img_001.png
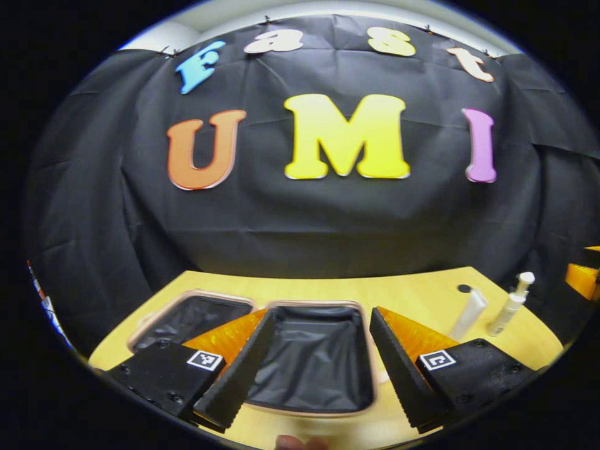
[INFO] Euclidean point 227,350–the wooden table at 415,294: 0.541 m
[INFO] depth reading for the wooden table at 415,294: 0.455 m
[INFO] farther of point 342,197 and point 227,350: point 342,197
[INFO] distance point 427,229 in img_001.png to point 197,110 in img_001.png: 0.894 m
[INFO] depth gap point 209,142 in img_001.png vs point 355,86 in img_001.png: 0.106 m
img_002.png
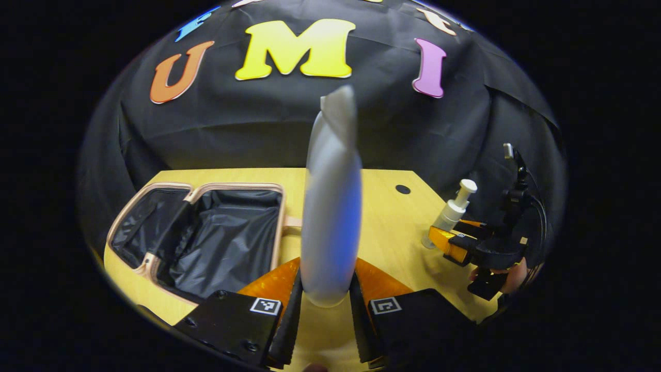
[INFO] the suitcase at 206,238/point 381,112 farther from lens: point 381,112
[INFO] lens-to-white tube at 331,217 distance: 0.074 m
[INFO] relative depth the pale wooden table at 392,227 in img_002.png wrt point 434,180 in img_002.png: -0.309 m
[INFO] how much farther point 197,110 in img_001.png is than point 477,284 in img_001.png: 0.097 m
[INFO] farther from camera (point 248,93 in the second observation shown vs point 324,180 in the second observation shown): point 248,93 in the second observation shown
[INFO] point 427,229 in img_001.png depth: 0.517 m
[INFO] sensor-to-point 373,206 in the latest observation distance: 0.409 m
